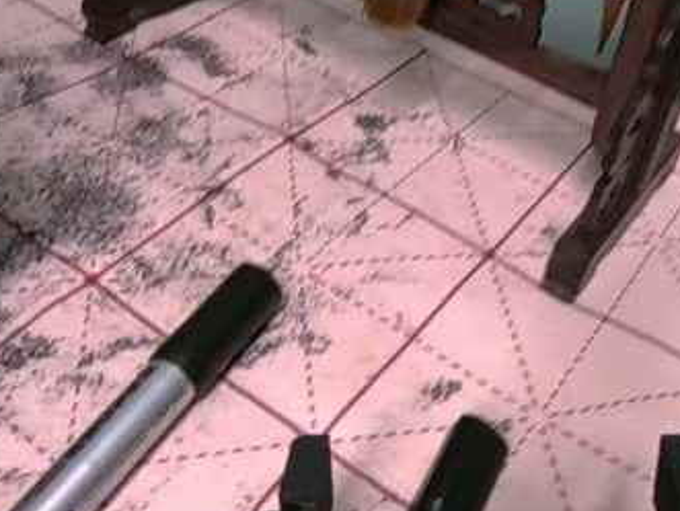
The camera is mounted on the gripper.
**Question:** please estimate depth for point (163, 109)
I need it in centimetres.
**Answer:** Point (163, 109) sits 36.2cm from the camera.

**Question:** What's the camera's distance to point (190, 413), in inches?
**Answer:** The camera is separated from point (190, 413) by 10.2in.

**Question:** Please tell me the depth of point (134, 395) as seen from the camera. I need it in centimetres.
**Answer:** Looking through the camera, point (134, 395) is about 24.5cm away.

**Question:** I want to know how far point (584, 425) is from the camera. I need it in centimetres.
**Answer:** In this image, the depth of point (584, 425) is roughly 25.4cm.

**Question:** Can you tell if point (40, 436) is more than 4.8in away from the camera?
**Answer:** Yes

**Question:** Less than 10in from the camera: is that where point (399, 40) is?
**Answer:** No

